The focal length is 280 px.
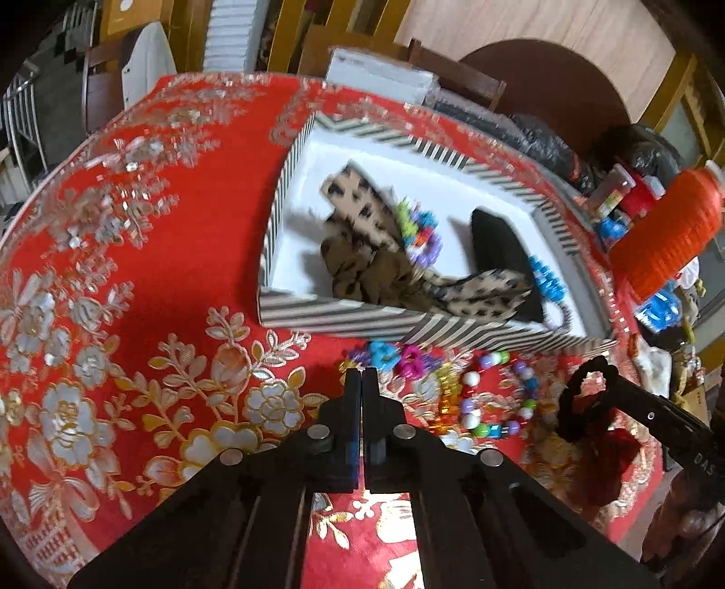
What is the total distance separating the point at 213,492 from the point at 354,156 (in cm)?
29.5

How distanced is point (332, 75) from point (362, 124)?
0.45m

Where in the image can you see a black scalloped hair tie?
[585, 403]

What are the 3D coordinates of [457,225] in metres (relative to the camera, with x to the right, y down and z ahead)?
(0.091, -0.076, 0.251)

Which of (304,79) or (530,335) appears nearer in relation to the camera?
(530,335)

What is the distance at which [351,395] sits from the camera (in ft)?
0.33

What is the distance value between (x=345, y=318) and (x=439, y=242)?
0.418 ft

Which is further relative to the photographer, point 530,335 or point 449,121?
point 449,121

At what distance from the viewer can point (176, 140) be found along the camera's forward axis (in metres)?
0.22

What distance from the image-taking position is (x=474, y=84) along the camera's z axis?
70.7cm

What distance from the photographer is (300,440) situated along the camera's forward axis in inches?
3.08

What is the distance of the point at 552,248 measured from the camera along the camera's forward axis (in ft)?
0.99

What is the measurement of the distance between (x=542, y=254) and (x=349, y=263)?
275mm

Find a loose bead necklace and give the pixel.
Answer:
(490, 399)

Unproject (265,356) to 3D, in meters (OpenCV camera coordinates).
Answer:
(-0.051, 0.027, 0.137)

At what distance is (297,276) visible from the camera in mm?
167

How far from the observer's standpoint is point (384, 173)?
260 millimetres

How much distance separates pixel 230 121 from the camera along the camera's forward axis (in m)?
0.26

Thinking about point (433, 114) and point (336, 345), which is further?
point (433, 114)
